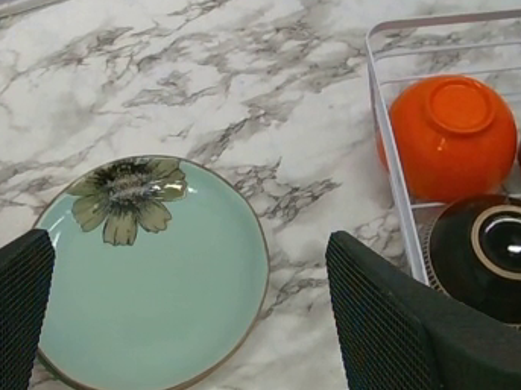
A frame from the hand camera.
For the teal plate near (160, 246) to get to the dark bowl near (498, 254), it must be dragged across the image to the right.
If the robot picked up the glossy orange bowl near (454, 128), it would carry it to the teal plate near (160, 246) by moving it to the left in the frame.
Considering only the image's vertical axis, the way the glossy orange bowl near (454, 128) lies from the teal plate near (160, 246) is up.
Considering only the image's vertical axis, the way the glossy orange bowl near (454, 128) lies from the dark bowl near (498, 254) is up.
